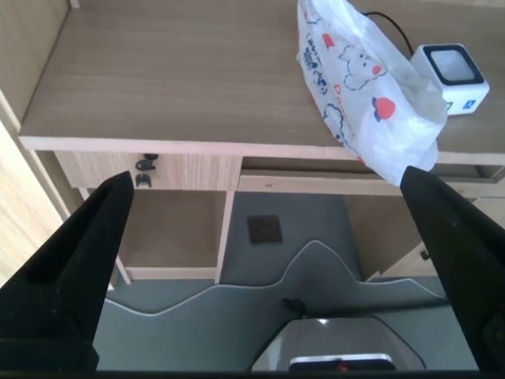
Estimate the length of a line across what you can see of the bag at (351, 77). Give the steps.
Real size ≈ 27.7 cm
Edges: (297, 29), (438, 156)
Apparent size = sqrt((438 - 297)^2 + (156 - 29)^2) = 190 px
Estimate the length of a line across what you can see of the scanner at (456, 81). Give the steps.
Real size ≈ 13.0 cm
Edges: (431, 44), (476, 109)
Apparent size = sqrt((476 - 431)^2 + (109 - 44)^2) = 79 px
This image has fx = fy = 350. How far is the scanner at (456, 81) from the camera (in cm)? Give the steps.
Depth = focal length * real size / apparent size = 350 * 13.0 / 79 = 57.6 cm
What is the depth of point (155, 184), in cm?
56.2
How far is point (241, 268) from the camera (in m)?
1.07
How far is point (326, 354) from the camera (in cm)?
83.5
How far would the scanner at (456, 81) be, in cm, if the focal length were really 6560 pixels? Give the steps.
Depth = focal length * real size / apparent size = 6560 * 13.0 / 79 = 1079.5 cm
